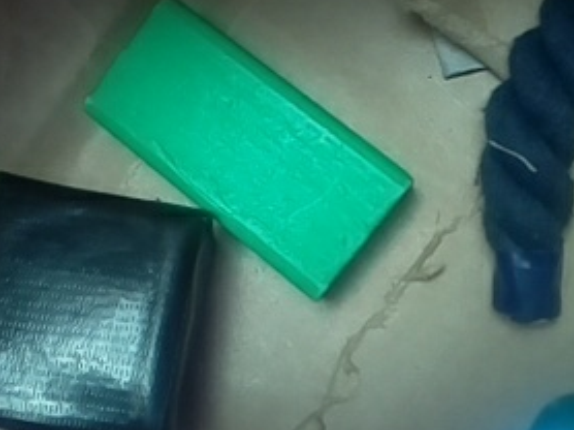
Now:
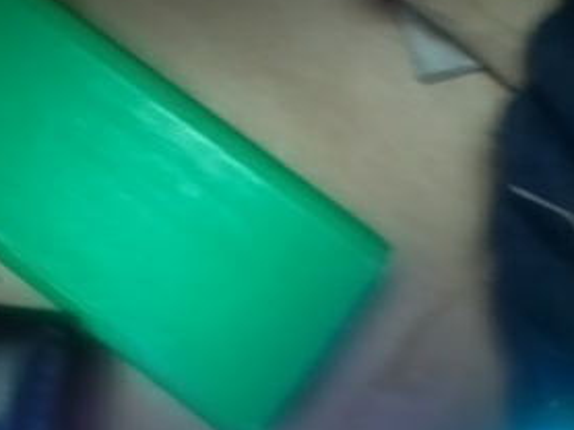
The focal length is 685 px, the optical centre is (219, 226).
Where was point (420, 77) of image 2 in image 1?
[444, 75]
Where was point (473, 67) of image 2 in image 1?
[480, 68]
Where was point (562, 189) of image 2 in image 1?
[521, 143]
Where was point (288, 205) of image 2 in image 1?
[347, 150]
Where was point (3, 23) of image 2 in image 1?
[176, 38]
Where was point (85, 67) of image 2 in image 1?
[226, 65]
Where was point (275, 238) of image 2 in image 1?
[338, 170]
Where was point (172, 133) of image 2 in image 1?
[278, 105]
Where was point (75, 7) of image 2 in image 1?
[218, 28]
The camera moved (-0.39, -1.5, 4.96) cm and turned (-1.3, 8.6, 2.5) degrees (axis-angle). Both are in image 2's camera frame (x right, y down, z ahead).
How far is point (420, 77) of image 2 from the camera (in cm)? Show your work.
In image 1: (444, 75)
Lens distortion: small
Without the rotation = (444, 75) rotated by (1.3, -8.6, -2.5) degrees = (329, 57)
Disparity in x = 329 − 420 = -91 px
Pixels from centre = 329 − 219 = 110 px
Depth = (focal length × move right − pixels from centre × move ahead) ÷ disparity = (685 × (-0.39) − 110 × 4.96) ÷ (-91) = (-267.15 − 545.6) ÷ (-91) = -812.75 ÷ (-91) = 8.9 cm
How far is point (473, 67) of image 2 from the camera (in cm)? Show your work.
In image 1: (480, 68)
Lens distortion: small
Without the rotation = (480, 68) rotated by (1.3, -8.6, -2.5) degrees = (362, 50)
Disparity in x = 362 − 473 = -111 px
Pixels from centre = 362 − 219 = 143 px
Depth = (focal length × move right − pixels from centre × move ahead) ÷ disparity = (685 × (-0.39) − 143 × 4.96) ÷ (-111) = (-267.15 − 709.28) ÷ (-111) = -976.43 ÷ (-111) = 8.8 cm
